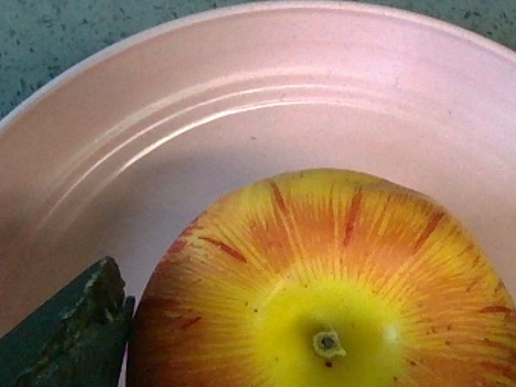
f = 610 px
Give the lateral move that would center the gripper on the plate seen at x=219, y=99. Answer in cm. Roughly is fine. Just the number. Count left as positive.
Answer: 4
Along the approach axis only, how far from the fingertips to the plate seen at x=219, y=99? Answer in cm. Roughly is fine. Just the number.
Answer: 8
